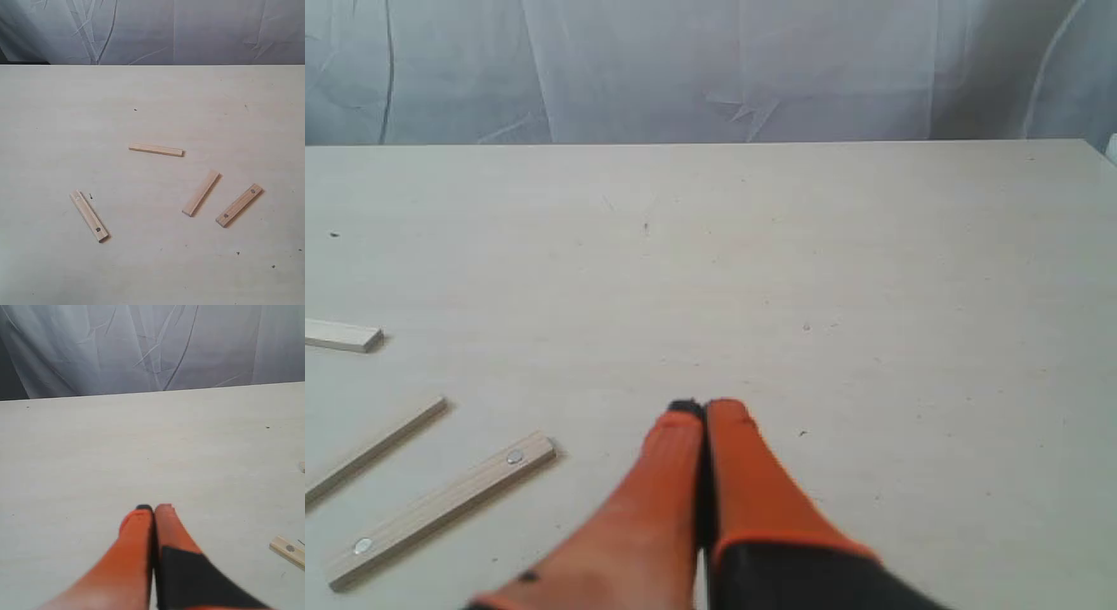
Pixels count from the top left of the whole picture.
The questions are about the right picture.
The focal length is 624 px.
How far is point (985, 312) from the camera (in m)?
0.426
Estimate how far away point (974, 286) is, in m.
0.451
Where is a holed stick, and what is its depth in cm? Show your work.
Pixel: (442, 510)
Edge pixels: (430, 495), (446, 522)
Size in pixels = √((446 − 430)² + (522 − 495)²) = 31 px
Physical size ≈ 1.6 cm
Distance from the camera = focal length × physical size ÷ size in pixels = 624 × 1.6 ÷ 31 = 32.2 cm
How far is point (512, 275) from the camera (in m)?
0.481
